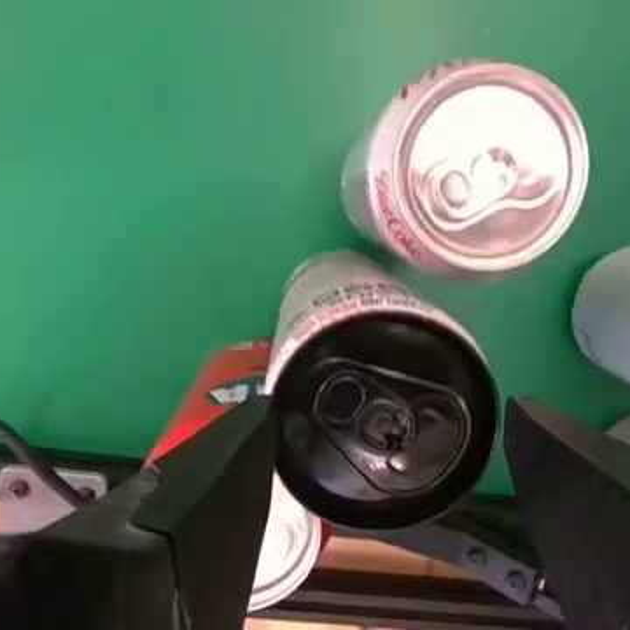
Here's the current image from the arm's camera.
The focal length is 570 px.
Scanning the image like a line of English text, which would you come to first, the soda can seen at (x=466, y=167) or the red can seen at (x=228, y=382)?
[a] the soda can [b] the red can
b

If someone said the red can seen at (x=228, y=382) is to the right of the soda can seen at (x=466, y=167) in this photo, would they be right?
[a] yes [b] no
b

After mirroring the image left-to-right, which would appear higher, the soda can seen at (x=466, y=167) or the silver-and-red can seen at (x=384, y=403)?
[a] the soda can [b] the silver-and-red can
a

